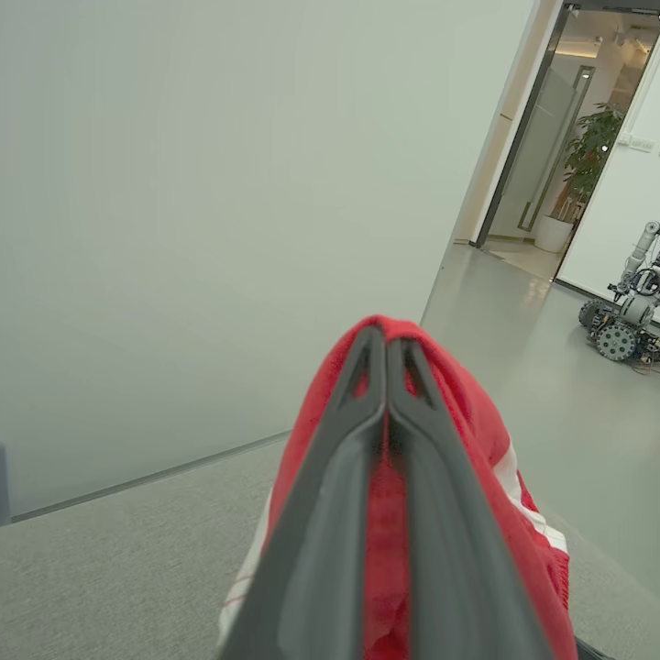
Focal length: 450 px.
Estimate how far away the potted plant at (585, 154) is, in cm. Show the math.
Physical size ≈ 140.1 cm
Edge pixels: (543, 248), (608, 104)
Size in the image = √((608 − 543)² + (248 − 104)²) = 158 px
Distance from the camera = focal length × physical size / size in the image = 450 × 140.1 / 158 = 399.0 cm
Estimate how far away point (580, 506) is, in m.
1.44
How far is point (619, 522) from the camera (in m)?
1.39
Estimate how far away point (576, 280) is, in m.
3.95
